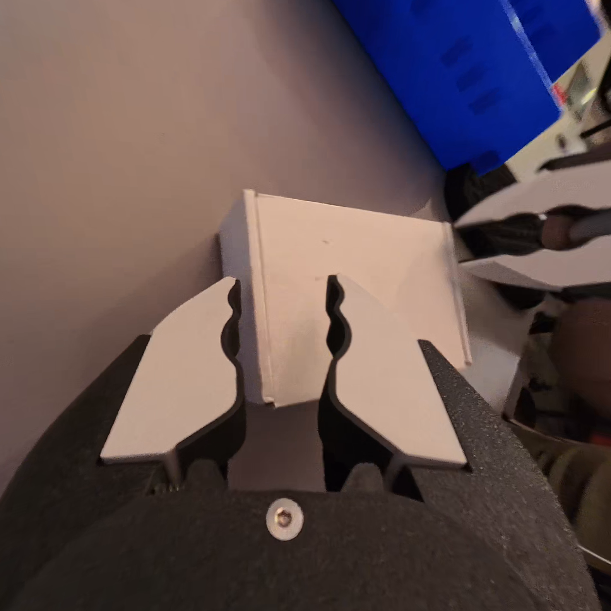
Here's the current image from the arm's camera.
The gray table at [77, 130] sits 161 mm from the camera.
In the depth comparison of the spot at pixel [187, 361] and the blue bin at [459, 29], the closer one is the spot at pixel [187, 361].
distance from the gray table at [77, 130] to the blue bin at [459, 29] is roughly 282 mm
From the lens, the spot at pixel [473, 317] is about 325 mm away.
